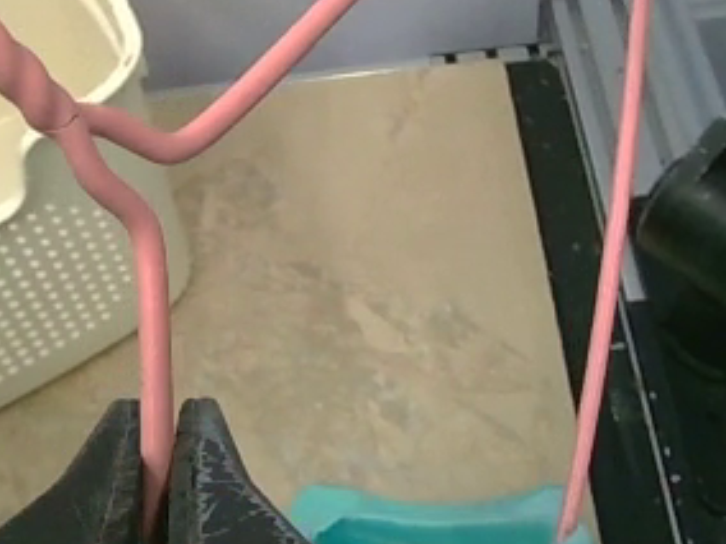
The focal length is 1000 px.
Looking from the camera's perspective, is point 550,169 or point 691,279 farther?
point 550,169

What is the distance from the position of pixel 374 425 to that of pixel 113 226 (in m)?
0.182

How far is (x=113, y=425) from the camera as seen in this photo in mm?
130

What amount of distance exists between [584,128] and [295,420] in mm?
280

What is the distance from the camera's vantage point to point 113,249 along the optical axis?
21.06 inches

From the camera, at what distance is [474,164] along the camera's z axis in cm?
67.3

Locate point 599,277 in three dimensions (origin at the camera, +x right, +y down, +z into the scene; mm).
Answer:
(128, 3, 572)

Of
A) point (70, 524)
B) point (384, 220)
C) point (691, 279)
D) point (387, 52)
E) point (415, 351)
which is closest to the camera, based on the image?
point (70, 524)

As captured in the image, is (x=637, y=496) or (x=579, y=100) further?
(x=579, y=100)

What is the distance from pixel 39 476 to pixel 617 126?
16.85 inches

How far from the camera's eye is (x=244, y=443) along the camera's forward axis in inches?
22.11

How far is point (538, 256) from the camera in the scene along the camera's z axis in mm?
625

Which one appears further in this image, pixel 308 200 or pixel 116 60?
pixel 308 200

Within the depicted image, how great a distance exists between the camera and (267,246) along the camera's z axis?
644 millimetres

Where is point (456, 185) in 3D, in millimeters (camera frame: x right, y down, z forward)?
(59, -57, 663)

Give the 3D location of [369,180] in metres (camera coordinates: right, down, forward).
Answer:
(0.003, -0.062, 0.672)

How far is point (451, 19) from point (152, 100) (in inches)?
9.28

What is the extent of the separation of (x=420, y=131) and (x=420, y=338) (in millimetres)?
168

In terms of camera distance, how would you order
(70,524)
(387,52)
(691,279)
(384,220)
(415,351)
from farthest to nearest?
(387,52), (384,220), (415,351), (691,279), (70,524)

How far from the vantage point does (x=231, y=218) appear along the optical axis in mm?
660

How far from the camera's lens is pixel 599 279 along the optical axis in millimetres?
572

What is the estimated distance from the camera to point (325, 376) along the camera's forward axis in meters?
0.583

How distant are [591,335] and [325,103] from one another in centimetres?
27.1
